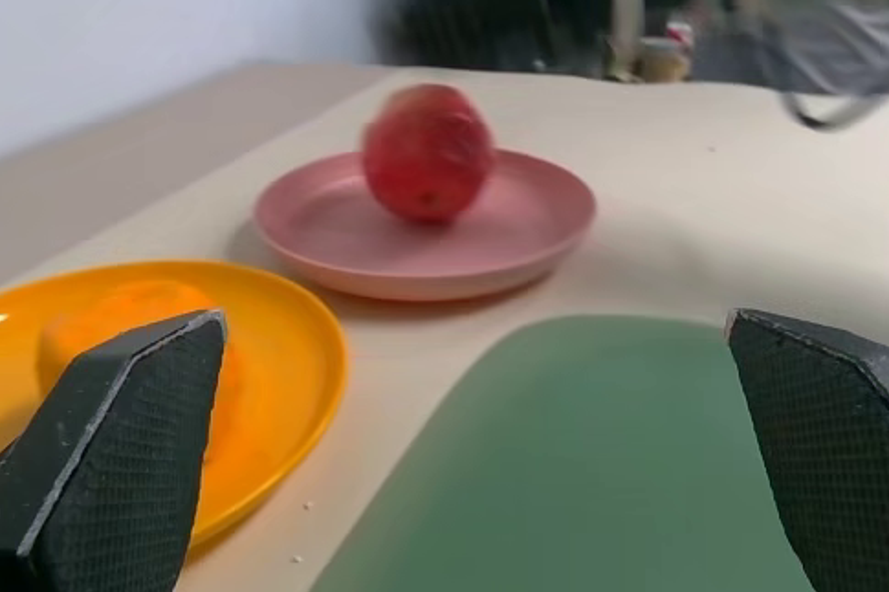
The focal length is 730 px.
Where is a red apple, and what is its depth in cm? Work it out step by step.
Location: (429, 153)
Endpoints: (386, 211), (467, 99)
Span in pixels = √((467 - 386)² + (211 - 99)²) = 138 px
Physical span ≈ 7.7 cm
Distance = focal length · physical span / span in pixels = 730 · 7.7 / 138 = 40.7 cm
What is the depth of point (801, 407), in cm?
8.2
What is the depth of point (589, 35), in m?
0.312
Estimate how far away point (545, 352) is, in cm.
31.5
